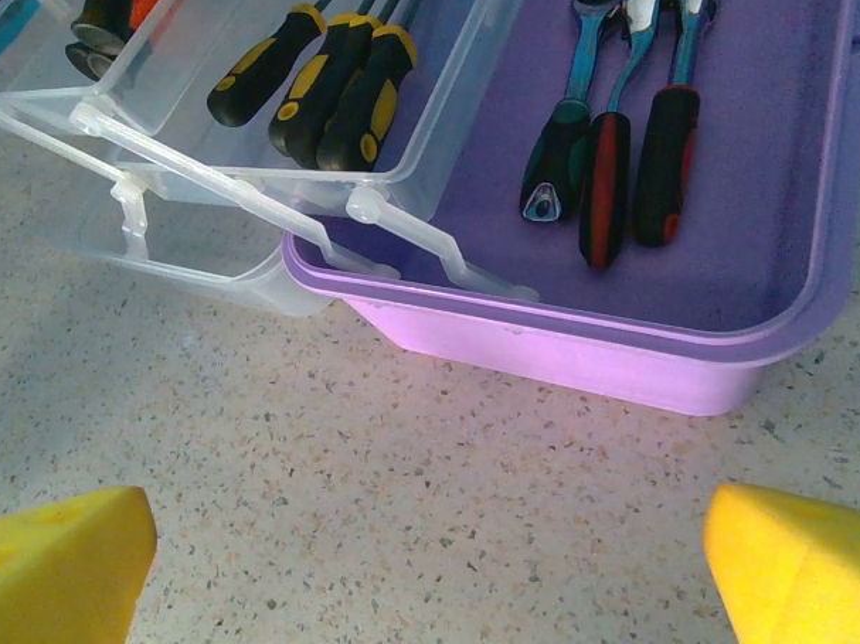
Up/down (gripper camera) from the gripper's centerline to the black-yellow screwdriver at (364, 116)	Up.
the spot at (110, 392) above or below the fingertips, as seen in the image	Above.
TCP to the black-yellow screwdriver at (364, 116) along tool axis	11.0 cm.
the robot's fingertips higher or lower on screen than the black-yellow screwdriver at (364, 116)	Lower.
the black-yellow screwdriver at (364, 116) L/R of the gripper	Left.
